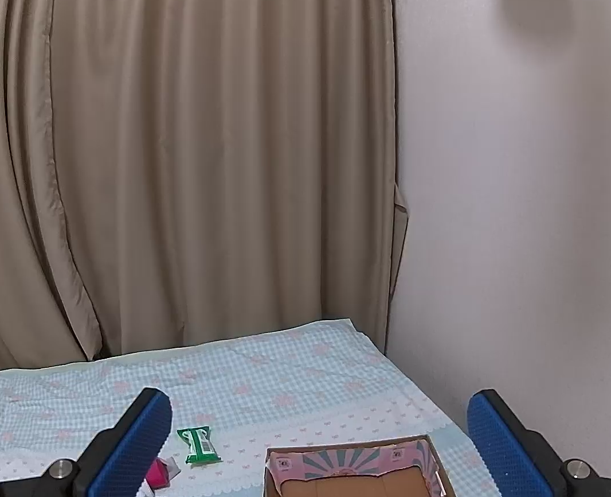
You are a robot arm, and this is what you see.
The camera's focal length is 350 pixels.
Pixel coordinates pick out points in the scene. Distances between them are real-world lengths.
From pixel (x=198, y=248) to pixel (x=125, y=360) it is 42 centimeters.
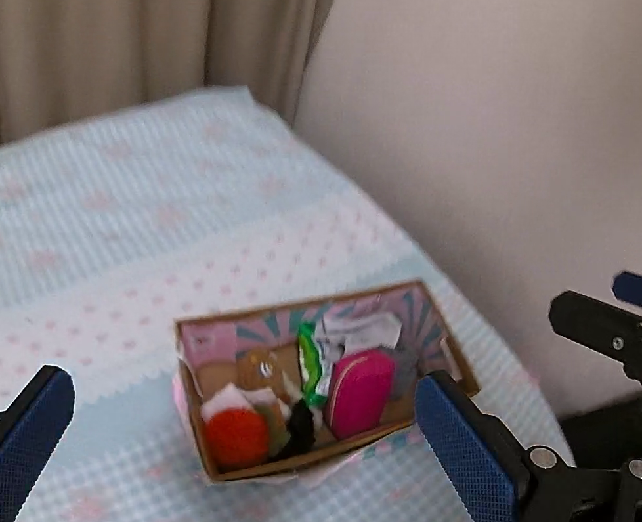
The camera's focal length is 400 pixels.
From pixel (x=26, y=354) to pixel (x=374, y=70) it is 85 centimeters.
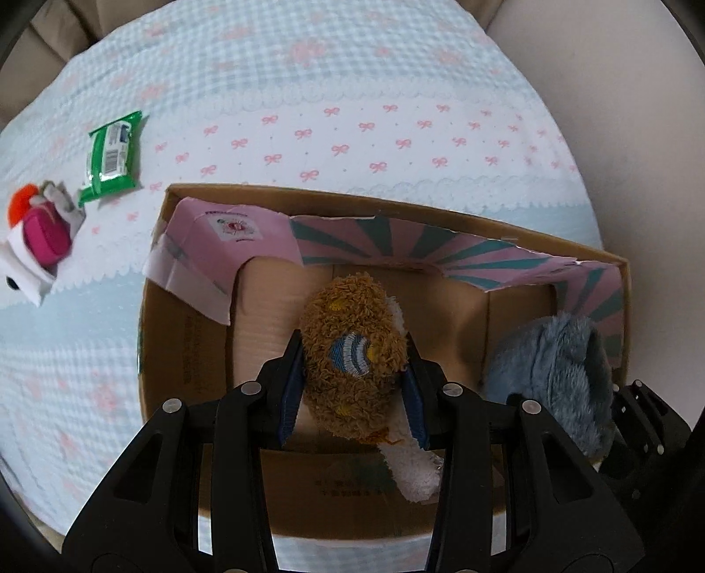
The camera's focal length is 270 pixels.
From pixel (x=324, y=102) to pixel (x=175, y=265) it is 23 centimeters.
